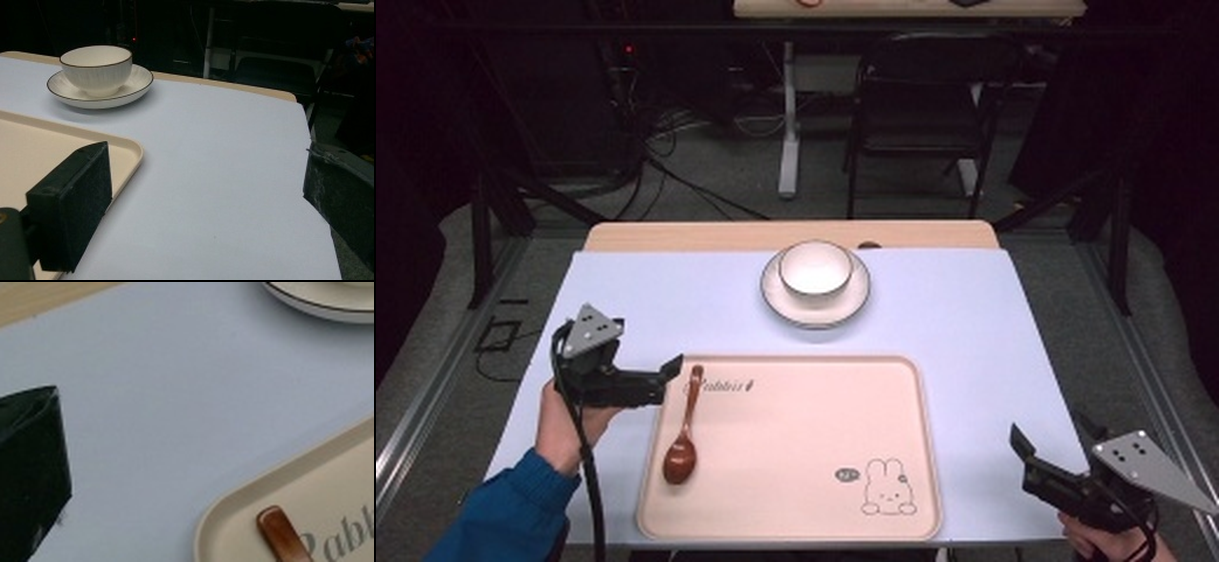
What's the range from the camera to the spot at pixel (157, 515)? [centimetres] A rough figure will do.
Answer:
26
Now determine: the spot at pixel (220, 478) or the spot at pixel (124, 373), which is farther from the camera?
Answer:
spot at pixel (124, 373)
distance camera the spot at pixel (129, 528)
[centimetres] A rough figure will do.
Answer:
26
The spot at pixel (364, 282) is how far from the camera? [centimetres] A rough figure will do.
Answer:
33
the depth at the spot at pixel (344, 476)? [centimetres] A rough figure will do.
Answer:
25
Estimate the real-world distance between the spot at pixel (129, 528) and the spot at pixel (364, 282). [centimetres] A rough figure will do.
Answer:
23
What distance is the spot at pixel (218, 346) from the camera at? [centimetres] A rough figure will do.
Answer:
34
how far apart the spot at pixel (124, 373) and the spot at pixel (220, 478)
[centimetres] A rough figure will do.
Answer:
11
